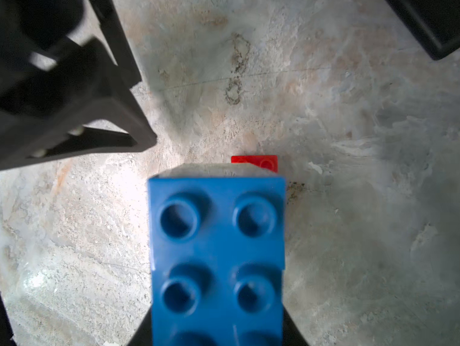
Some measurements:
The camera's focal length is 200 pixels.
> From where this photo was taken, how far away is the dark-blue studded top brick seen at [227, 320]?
Estimated at 0.058 meters.
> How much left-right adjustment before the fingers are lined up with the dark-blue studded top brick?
Around 0.004 meters right.
